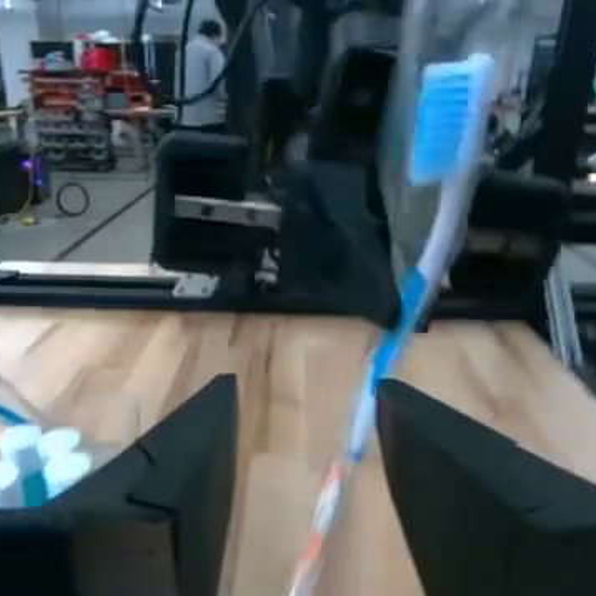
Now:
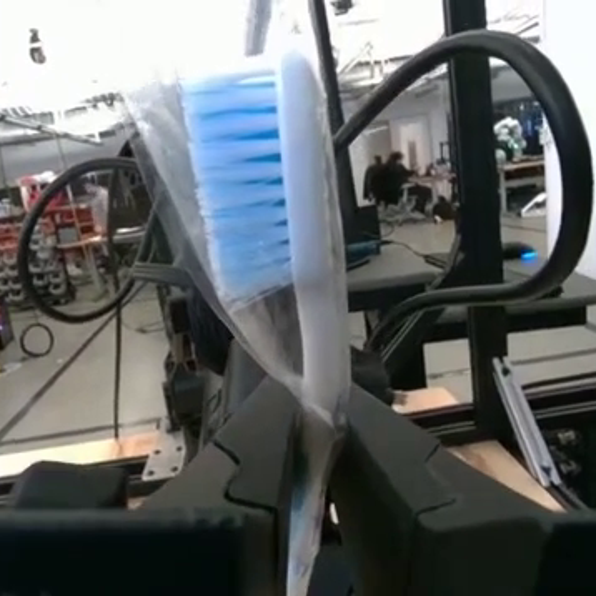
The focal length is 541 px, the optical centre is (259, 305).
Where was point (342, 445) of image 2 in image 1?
on the gripper
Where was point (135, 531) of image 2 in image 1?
on the gripper
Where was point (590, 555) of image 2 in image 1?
on the gripper
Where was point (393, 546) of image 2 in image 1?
on the gripper
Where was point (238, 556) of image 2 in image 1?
on the gripper
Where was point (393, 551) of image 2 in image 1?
on the gripper
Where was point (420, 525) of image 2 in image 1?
on the gripper
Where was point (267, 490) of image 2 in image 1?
on the gripper
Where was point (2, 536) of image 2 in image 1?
on the gripper
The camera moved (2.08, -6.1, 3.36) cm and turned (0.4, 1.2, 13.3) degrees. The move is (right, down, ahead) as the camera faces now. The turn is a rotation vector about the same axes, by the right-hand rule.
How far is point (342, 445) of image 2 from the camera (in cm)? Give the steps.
Match in image 1: it moves with the camera, so can't triangulate
Estimated depth: about 8.6 cm
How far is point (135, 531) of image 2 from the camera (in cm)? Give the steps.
Match in image 1: it moves with the camera, so can't triangulate
Estimated depth: about 3.5 cm
